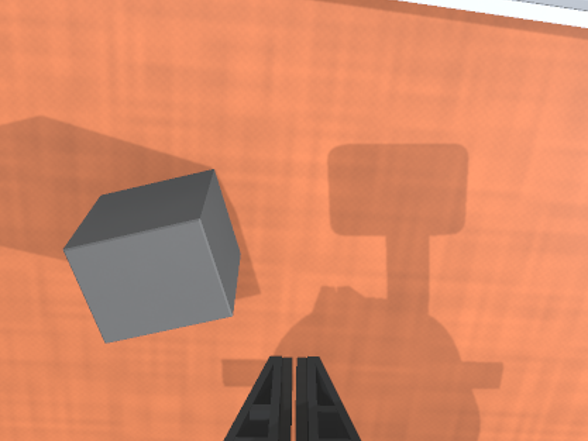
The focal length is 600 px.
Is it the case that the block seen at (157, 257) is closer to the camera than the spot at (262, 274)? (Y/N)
Y
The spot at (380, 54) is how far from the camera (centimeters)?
It's about 18.8 cm away.
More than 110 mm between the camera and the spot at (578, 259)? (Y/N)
Y
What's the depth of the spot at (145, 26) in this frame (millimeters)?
Close to 183 mm.
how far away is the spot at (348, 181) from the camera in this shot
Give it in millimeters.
Around 206 mm.
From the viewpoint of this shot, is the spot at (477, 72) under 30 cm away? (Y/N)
Y
